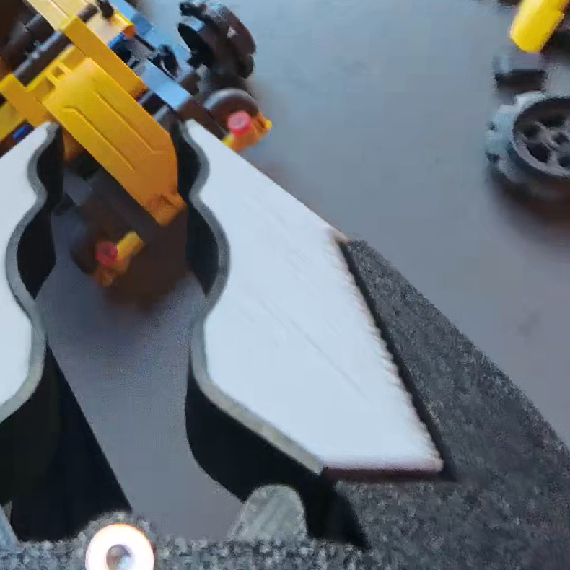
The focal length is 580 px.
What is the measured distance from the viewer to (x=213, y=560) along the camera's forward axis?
0.186ft

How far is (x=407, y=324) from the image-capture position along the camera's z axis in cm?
9.1

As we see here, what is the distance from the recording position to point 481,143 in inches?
8.90

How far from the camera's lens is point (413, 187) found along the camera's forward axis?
22.3 centimetres

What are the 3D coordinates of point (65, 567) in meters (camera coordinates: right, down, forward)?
(-0.020, 0.024, 0.053)

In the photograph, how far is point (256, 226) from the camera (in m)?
0.102

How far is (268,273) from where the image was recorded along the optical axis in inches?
3.67

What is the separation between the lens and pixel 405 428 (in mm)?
78

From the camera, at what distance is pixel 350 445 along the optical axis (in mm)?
74

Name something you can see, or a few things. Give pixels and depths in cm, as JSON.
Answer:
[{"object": "grey wheel hub", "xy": [557, 141], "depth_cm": 21.6}, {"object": "hood", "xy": [115, 118], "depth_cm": 18.6}]

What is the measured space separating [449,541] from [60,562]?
0.038m

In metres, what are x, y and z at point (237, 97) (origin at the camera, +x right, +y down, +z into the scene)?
(-0.017, -0.067, 0.201)
